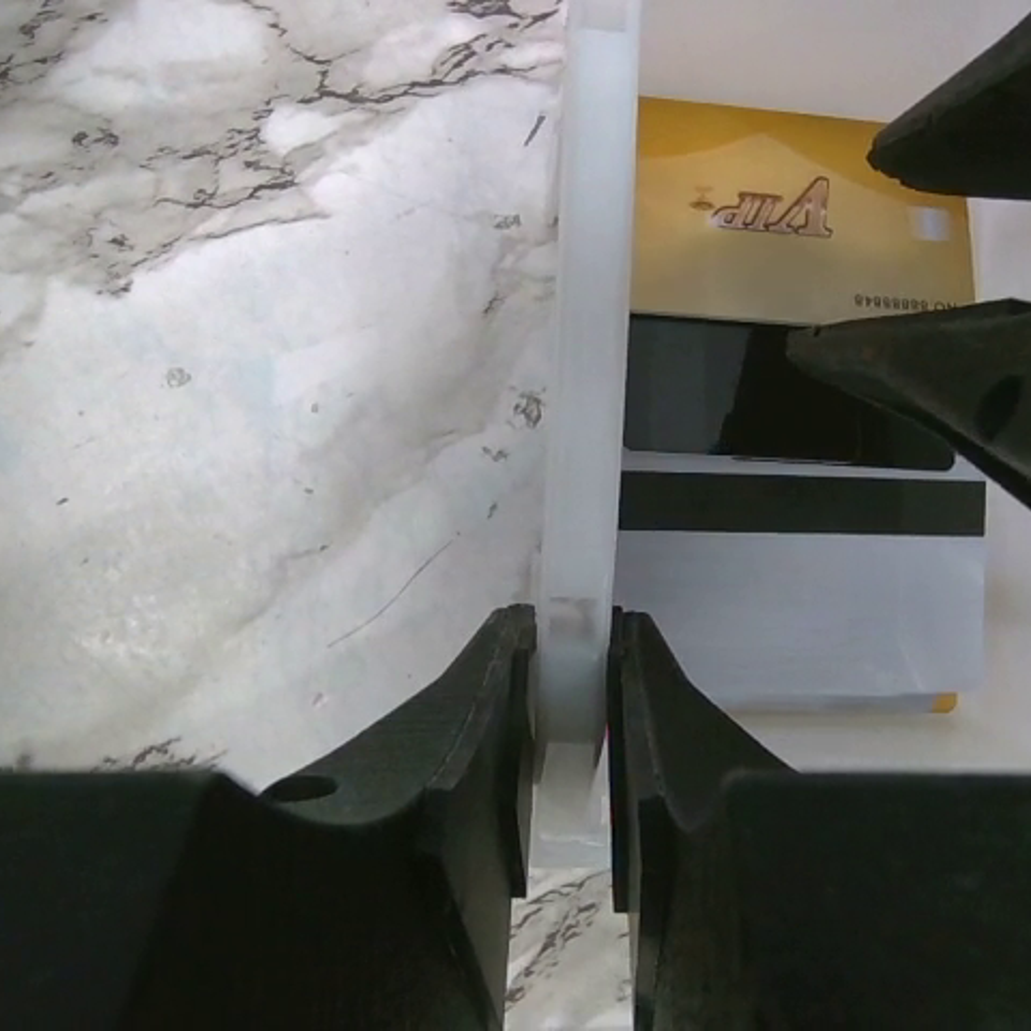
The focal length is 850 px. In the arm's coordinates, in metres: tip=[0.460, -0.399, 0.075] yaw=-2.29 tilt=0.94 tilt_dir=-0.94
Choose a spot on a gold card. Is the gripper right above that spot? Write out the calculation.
Gold card: pixel (765, 220)
Where the gripper would land: (520, 613)
Error right in the image ≈ 0.051 m
Error up in the image ≈ 0.090 m
Image right, in the arm's axes = (cos(yaw), sin(yaw)) = (cos(-2.29), sin(-2.29)) = (-0.659, -0.752)
Image up, in the arm's axes = (-sin(yaw), cos(yaw)) = (0.752, -0.659)
Move = error right * image right + error up * image up = 0.051 * (-0.659, -0.752) + 0.090 * (0.752, -0.659) = (0.034, -0.098) m
Goal = tip + move = (0.460, -0.399) + (0.034, -0.098) = (0.494, -0.497) m
Distance to move = sqrt(0.034^2 + (-0.098)^2) = 0.104 m
Lined up (within 0.02 m)? 0.104 >= 0.02, so no
